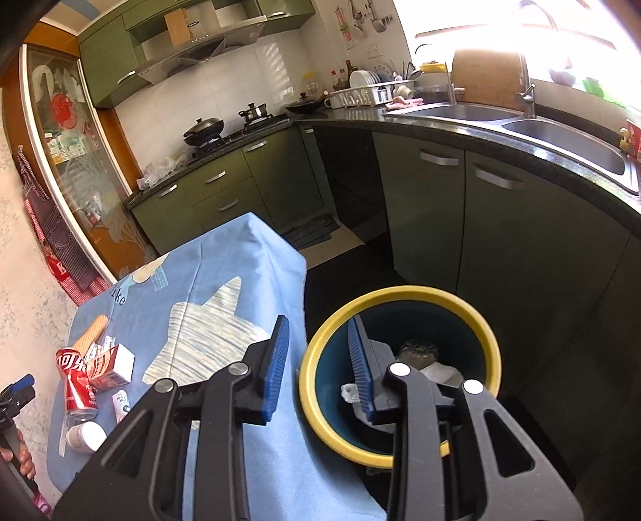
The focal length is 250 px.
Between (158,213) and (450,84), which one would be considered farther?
(158,213)

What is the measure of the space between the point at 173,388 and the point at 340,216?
1.547 m

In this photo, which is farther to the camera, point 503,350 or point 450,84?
point 450,84

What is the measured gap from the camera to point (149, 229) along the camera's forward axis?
1413 mm

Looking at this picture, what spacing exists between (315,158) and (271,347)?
1.532 m

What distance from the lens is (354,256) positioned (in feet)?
4.657

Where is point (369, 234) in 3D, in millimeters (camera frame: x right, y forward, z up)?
(266, 1251, 146)

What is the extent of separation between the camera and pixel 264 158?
1476mm

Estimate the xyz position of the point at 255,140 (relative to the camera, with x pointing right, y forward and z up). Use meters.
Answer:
(-0.397, 1.401, 0.777)

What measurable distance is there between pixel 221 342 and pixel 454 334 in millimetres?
301

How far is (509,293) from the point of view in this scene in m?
0.473

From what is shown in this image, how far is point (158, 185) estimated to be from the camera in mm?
1306

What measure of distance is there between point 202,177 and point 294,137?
2.146 feet

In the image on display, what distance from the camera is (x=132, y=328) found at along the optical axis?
352 mm

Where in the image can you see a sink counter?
[561,132]

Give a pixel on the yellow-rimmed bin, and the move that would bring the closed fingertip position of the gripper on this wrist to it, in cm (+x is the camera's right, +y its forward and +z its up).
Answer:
(401, 293), offset (11.2, 18.9, -0.5)

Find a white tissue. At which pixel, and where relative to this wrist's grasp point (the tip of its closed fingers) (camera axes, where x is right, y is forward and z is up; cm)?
[441, 373], offset (15.8, 13.7, -10.7)

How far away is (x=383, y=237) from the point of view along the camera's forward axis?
1.094 m

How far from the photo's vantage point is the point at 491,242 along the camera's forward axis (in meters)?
0.478

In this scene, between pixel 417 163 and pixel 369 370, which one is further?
pixel 417 163
